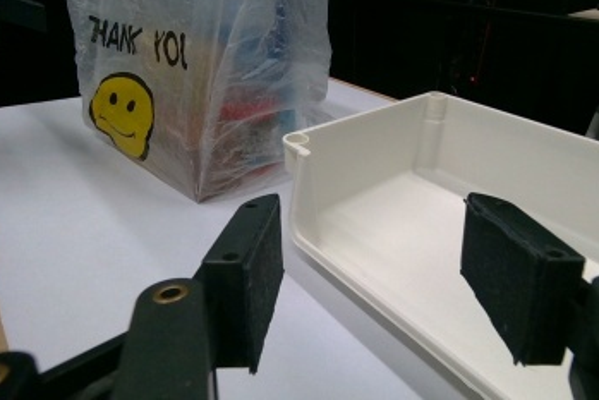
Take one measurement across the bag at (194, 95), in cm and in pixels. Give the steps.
True size ≈ 26.7 cm
Edge pixels: (81, 95), (325, 95)
Size in the image = 325 - 81 = 244 px
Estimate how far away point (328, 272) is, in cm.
27.1
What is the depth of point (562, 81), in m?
1.622
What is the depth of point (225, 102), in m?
0.289
